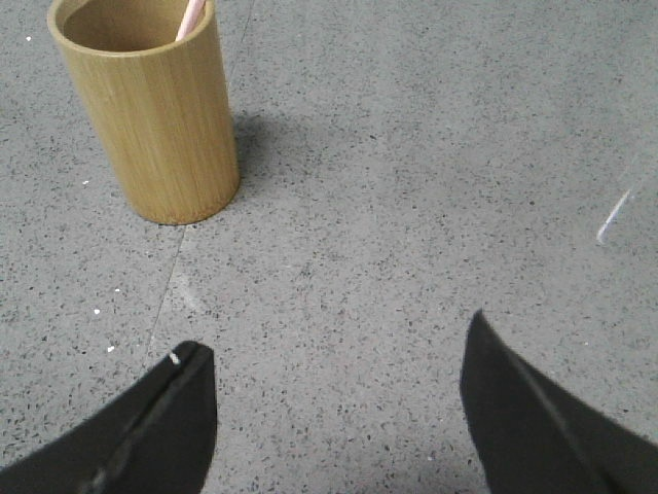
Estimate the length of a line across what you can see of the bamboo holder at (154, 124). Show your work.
Real size ≈ 7.4 cm
Edge pixels: (90, 117), (226, 95)
Apparent size = sqrt((226 - 90)^2 + (117 - 95)^2) = 138 px
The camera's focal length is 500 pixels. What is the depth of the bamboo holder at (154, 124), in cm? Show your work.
Depth = focal length * real size / apparent size = 500 * 7.4 / 138 = 26.8 cm
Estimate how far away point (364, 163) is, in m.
0.38
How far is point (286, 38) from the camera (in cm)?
47.3
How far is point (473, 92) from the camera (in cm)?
43.1
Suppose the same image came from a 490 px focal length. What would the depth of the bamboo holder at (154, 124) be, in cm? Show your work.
Depth = focal length * real size / apparent size = 490 * 7.4 / 138 = 26.3 cm
